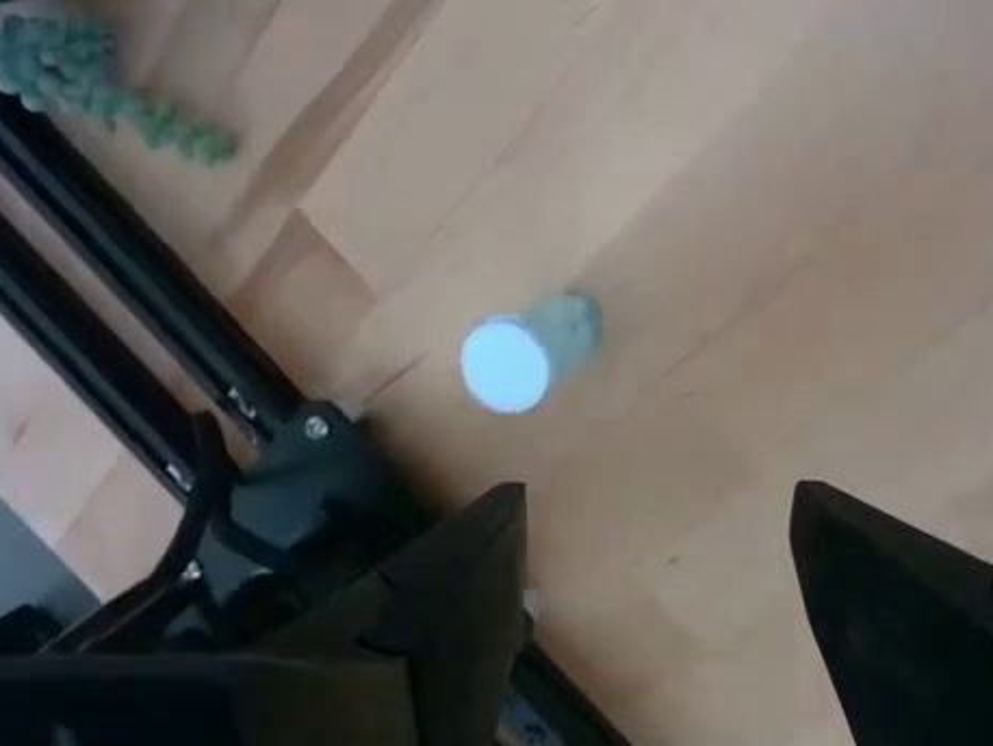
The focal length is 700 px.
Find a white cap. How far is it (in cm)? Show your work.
Location: (506, 365)
Edges: (471, 333), (538, 400)
Size in pixels = √((538 - 471)² + (400 - 333)²) = 95 px
Physical size ≈ 2.6 cm
Depth = focal length × physical size / size in pixels = 700 × 2.6 / 95 = 19.2 cm
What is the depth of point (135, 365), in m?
0.30
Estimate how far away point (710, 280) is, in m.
0.23
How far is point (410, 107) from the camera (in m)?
0.25
